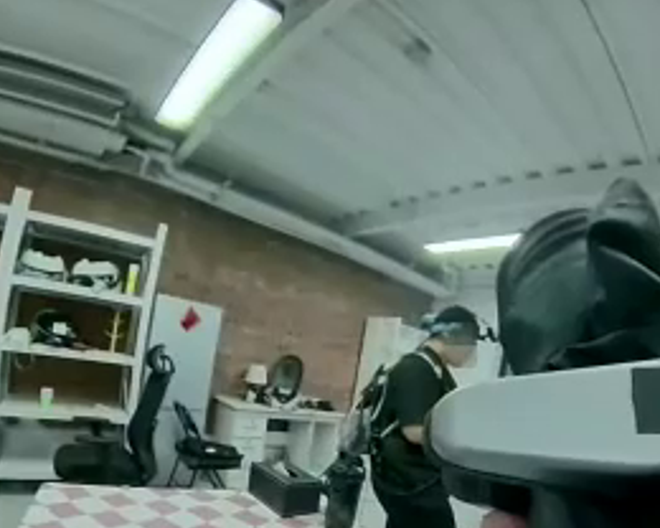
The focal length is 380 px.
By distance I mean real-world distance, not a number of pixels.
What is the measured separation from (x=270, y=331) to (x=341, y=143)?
6.720ft

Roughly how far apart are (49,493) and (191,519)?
377mm

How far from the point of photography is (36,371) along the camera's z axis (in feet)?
9.245

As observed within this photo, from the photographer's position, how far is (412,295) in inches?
219.20

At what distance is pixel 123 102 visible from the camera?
280.1 cm

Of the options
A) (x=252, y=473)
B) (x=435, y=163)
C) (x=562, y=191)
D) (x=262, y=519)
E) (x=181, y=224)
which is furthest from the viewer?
(x=181, y=224)

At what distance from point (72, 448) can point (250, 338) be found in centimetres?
218.2

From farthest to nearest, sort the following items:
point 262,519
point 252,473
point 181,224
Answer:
point 181,224, point 252,473, point 262,519

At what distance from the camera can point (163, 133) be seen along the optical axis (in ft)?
11.003

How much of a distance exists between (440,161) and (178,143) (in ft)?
7.153

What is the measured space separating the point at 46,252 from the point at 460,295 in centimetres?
497.1

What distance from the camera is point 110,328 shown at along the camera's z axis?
10.535 feet

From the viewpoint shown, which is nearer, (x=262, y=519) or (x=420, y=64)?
(x=262, y=519)

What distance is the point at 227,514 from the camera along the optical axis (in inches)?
32.95

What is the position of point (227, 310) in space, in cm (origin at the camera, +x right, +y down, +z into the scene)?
(-104.8, 44.5, 395.3)

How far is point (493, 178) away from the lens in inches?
125.67

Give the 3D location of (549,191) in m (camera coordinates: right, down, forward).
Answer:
(1.656, -0.648, 2.838)

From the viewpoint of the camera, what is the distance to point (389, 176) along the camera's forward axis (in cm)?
361.8

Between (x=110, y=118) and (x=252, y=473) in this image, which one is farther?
(x=110, y=118)

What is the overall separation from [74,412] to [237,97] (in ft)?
7.710

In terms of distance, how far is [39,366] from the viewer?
283.5 cm

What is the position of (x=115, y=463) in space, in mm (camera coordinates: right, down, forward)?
(-1302, 1064, 1940)
